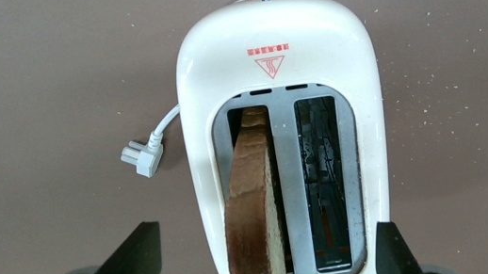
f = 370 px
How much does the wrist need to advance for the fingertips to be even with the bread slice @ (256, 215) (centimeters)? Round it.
1
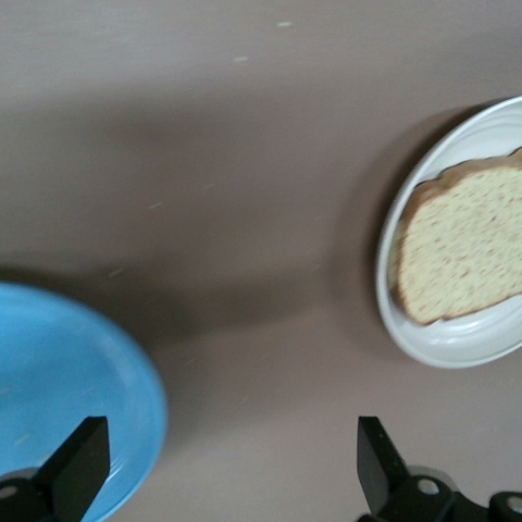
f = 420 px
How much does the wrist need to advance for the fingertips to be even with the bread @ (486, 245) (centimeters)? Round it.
14
